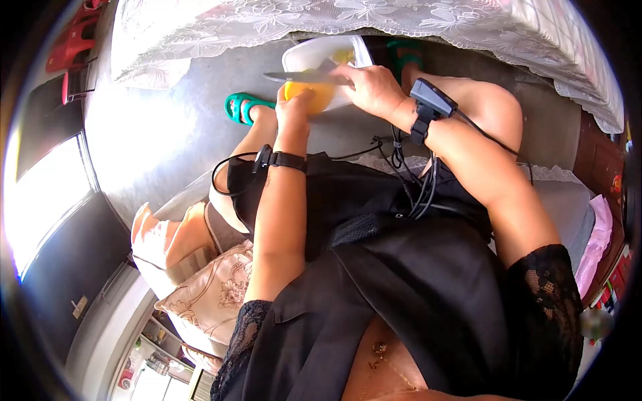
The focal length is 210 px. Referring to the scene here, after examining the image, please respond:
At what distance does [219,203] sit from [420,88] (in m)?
0.39

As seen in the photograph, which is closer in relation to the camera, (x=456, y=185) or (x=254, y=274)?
(x=254, y=274)

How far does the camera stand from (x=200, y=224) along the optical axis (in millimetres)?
480

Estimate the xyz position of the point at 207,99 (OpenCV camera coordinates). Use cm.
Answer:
(-53.6, -45.2, 74.4)

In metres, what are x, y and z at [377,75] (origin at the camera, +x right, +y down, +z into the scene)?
(0.082, -0.194, 0.274)

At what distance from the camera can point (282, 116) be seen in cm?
36.5

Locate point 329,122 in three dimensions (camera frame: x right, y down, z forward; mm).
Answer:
(14, -297, 762)

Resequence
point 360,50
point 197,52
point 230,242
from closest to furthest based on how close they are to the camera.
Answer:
point 197,52 < point 360,50 < point 230,242

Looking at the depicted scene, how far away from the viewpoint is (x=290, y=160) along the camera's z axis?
35.2cm

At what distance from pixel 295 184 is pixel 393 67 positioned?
2.077 ft

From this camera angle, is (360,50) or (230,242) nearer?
(360,50)

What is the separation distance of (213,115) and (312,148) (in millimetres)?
486

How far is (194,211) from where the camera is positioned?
45.1 centimetres

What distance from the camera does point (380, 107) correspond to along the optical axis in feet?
0.98

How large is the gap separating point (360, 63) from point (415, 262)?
0.49 m

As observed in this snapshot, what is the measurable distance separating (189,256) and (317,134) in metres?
0.64

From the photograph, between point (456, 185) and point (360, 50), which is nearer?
point (456, 185)

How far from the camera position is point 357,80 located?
0.29 m

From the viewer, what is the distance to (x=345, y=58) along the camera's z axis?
21.12 inches

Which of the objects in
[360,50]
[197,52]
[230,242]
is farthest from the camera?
[230,242]

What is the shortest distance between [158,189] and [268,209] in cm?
124.1

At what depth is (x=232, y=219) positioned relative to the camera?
35.5 centimetres

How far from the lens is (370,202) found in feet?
1.17
